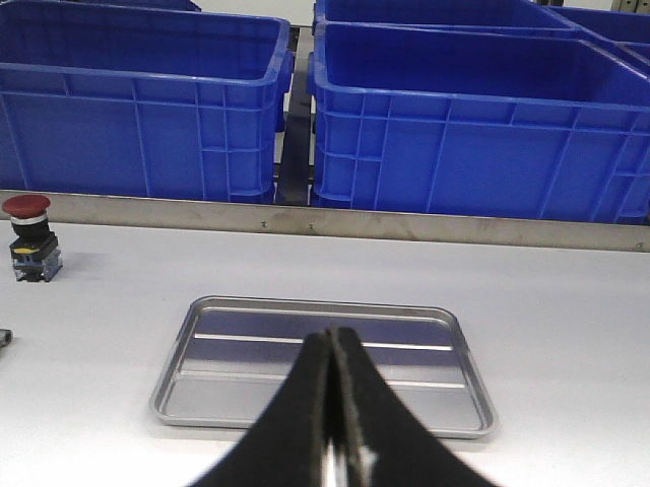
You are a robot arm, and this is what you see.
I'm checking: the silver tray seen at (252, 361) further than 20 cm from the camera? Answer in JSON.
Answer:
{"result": true}
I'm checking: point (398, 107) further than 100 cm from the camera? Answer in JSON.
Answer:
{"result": false}
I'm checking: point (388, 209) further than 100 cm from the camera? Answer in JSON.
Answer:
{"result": false}
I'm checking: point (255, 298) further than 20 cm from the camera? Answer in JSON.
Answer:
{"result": true}
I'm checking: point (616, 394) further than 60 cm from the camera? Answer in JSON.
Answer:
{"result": false}
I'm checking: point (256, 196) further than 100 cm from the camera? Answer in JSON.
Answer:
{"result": false}
